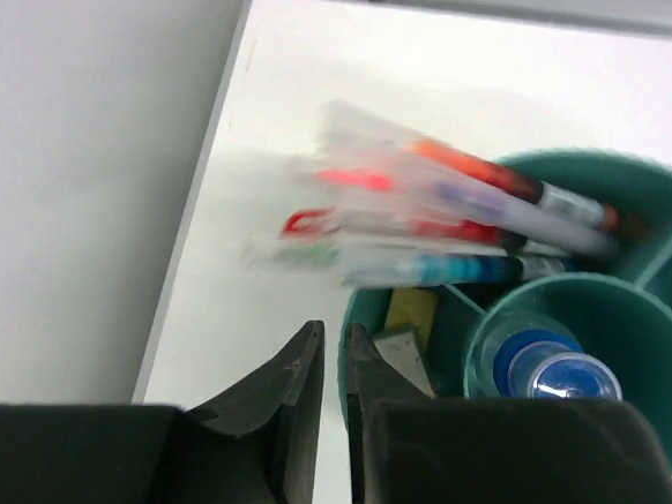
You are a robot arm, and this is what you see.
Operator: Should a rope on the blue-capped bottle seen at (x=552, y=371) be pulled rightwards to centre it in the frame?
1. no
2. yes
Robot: 1
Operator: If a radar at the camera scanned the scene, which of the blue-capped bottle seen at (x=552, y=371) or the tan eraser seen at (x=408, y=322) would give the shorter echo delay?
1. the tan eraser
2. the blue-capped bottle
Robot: 2
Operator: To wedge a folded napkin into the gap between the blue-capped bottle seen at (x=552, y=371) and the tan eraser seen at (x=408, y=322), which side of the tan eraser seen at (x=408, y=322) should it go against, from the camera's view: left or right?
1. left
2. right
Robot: 2
